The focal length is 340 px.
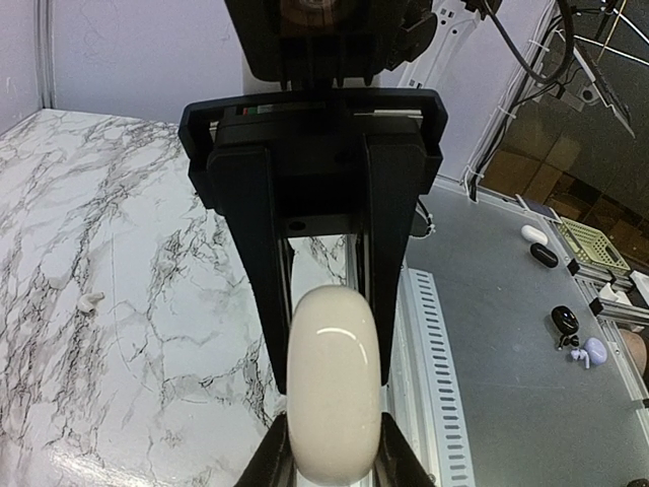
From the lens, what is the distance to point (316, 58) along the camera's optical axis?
0.251 feet

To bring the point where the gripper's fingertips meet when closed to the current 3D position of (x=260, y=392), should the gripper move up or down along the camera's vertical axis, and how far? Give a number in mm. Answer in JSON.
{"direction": "down", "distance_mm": 71}

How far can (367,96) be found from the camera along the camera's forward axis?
0.115 m

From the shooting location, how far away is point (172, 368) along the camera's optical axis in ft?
0.885

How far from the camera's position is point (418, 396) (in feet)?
1.045

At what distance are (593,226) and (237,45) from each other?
361.5 centimetres

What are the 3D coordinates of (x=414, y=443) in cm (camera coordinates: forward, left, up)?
(27.8, -7.7, -17.9)

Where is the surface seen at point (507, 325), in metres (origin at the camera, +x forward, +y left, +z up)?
(0.430, -0.248, -0.105)

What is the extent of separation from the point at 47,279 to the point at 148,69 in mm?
496

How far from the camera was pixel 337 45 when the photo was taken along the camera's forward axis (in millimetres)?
72

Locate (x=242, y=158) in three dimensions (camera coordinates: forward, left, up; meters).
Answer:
(0.099, 0.027, 0.028)

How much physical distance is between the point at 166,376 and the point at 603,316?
0.723m

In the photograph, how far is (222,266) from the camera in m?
0.373

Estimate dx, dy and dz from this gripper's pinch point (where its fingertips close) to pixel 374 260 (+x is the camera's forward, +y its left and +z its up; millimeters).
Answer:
(10, -12, 50)

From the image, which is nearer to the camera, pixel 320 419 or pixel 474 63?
pixel 320 419

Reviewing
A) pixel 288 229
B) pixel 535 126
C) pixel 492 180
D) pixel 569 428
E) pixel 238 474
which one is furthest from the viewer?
pixel 492 180

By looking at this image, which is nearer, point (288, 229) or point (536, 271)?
point (288, 229)

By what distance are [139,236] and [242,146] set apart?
13.17 inches

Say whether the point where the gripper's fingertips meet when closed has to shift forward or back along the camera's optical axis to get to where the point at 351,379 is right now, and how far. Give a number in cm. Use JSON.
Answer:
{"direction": "back", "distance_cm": 1.7}

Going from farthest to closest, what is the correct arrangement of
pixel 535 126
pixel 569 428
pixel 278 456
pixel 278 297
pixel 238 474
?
1. pixel 535 126
2. pixel 569 428
3. pixel 238 474
4. pixel 278 297
5. pixel 278 456

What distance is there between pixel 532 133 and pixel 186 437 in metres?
2.861

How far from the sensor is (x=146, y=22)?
1.650 ft

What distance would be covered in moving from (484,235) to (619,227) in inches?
139.03

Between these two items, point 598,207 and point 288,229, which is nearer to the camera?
point 288,229

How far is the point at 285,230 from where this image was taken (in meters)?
0.151

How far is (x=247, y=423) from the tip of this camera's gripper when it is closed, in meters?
0.199

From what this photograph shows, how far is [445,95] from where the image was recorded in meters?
0.607
